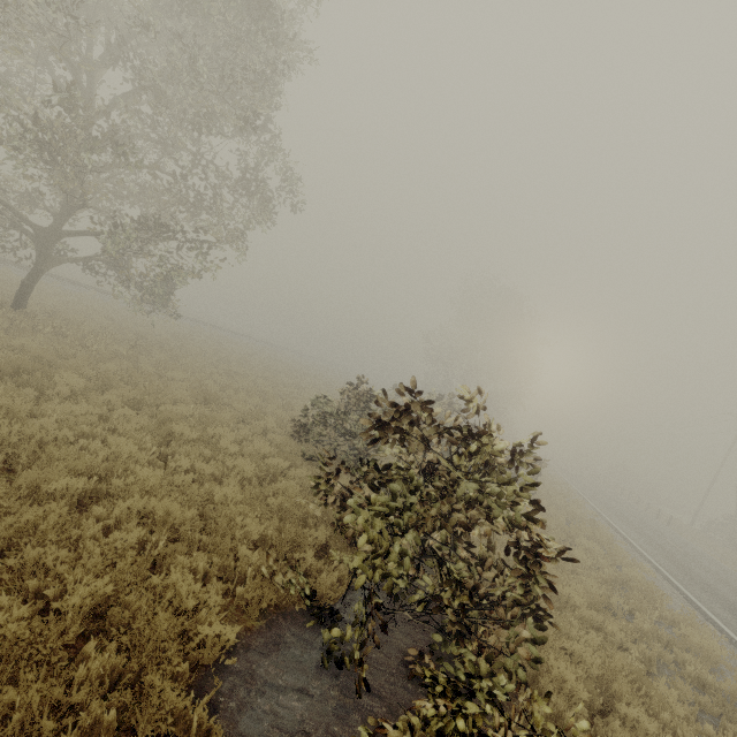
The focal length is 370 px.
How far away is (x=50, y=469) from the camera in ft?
18.6

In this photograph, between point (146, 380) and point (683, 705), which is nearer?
point (683, 705)

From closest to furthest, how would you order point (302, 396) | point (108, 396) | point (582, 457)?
point (108, 396)
point (302, 396)
point (582, 457)

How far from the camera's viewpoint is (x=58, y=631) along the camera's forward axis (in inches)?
127

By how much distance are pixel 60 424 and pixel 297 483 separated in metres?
5.11

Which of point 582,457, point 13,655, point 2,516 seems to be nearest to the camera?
point 13,655

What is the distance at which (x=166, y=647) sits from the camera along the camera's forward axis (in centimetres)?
356

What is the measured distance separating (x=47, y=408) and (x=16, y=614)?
5.74 meters

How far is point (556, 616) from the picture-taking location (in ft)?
24.4

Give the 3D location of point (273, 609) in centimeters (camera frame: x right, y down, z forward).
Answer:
(-135, 343, 523)

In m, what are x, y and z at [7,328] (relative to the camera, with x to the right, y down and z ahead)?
(-12.41, -1.37, 12.67)

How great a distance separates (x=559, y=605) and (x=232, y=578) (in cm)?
728

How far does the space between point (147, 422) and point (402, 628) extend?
7.29 metres

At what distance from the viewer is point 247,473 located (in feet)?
26.6

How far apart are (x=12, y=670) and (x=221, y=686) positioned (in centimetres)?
187

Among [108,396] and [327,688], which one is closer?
[327,688]

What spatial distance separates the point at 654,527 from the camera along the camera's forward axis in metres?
25.2

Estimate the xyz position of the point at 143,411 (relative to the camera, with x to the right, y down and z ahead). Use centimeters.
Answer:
(-612, 117, 1002)

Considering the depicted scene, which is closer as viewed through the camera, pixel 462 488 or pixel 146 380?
pixel 462 488

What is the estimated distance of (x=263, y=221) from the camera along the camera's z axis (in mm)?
16703

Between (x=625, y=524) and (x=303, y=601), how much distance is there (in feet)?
79.2

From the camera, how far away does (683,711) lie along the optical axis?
19.0 feet
